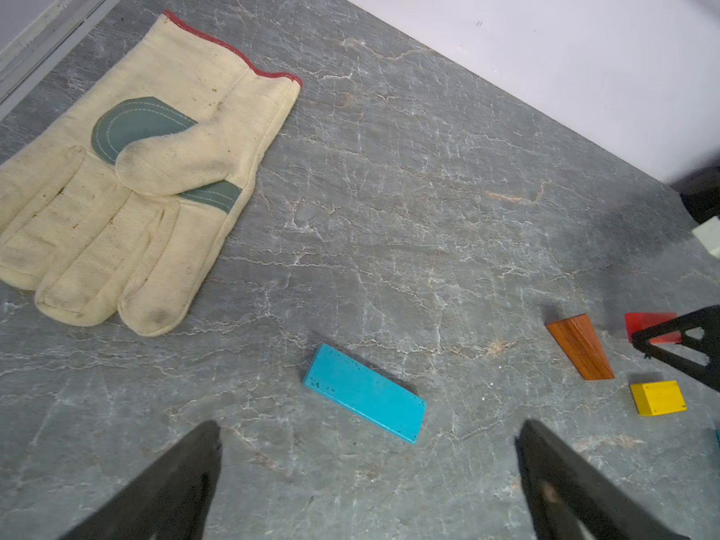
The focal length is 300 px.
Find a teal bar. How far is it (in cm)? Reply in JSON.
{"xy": [339, 377], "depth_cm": 21.5}
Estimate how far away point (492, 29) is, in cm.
41.0
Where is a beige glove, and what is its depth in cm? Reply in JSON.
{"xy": [112, 239], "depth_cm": 19.7}
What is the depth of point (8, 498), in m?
0.15
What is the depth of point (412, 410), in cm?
22.4
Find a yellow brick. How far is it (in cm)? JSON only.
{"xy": [658, 398], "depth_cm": 31.4}
